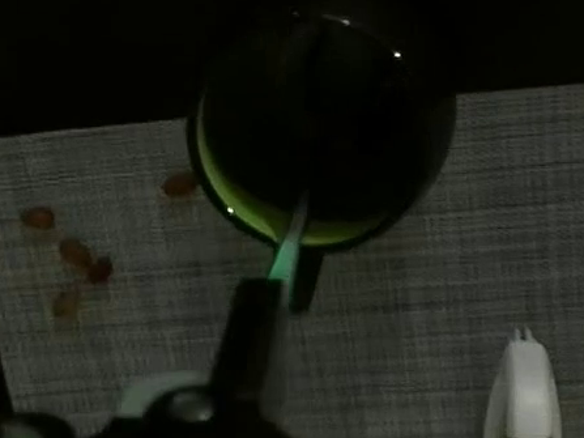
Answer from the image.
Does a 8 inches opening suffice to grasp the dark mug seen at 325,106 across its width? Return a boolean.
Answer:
true
